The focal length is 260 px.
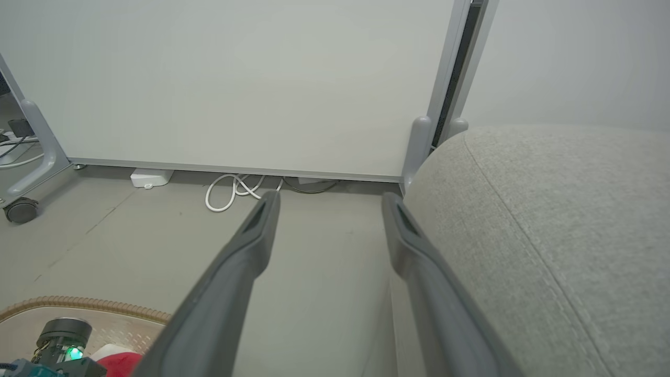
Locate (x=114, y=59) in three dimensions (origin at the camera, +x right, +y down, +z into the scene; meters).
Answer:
(-0.462, -0.272, 0.519)

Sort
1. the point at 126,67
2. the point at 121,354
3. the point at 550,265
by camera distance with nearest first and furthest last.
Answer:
1. the point at 550,265
2. the point at 121,354
3. the point at 126,67

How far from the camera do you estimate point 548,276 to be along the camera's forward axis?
129mm

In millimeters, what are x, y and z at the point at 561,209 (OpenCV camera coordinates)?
(143, 14, 154)

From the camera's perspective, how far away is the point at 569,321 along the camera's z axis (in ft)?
0.366

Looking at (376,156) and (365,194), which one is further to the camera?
(365,194)

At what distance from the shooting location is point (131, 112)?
0.589 meters

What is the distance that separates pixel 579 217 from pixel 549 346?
3.18 inches

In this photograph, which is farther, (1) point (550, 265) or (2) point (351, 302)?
(2) point (351, 302)

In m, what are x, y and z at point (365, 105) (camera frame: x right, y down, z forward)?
(0.070, -0.177, 0.551)

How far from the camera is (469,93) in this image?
524mm

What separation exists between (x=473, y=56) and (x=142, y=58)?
2.195 ft

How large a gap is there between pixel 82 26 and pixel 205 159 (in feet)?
1.158

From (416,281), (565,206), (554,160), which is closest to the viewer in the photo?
(416,281)

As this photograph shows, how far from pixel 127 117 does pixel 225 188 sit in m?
0.282

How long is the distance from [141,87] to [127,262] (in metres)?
0.379

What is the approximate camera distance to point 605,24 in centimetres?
42.1

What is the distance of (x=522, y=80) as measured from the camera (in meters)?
0.497

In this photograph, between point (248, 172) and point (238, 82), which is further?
point (248, 172)

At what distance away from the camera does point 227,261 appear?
0.072 metres

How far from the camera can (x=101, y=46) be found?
504 mm

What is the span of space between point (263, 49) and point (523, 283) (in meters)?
0.539

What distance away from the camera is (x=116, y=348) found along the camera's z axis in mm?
327
